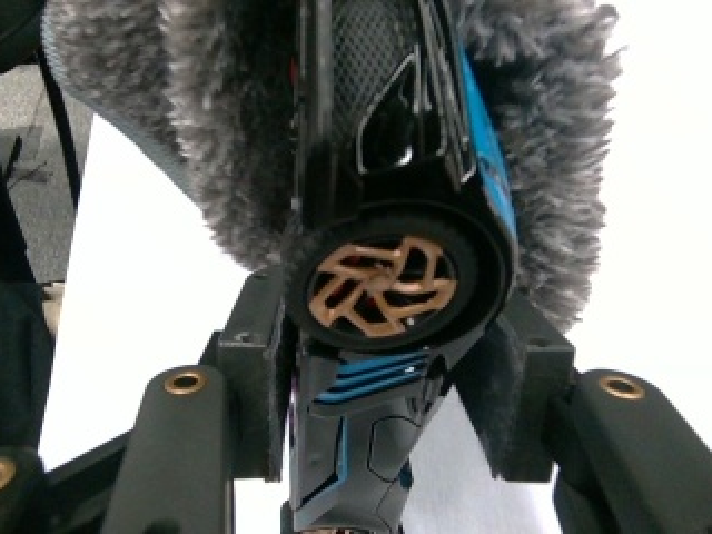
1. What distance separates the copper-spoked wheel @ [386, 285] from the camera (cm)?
Depth: 6.3 centimetres.
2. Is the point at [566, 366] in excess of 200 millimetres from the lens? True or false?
false
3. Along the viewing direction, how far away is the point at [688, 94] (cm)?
About 30.8 centimetres.
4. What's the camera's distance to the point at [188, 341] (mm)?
Around 187 millimetres.
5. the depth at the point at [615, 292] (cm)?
That's 21.4 centimetres.
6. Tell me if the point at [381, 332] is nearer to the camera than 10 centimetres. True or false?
true
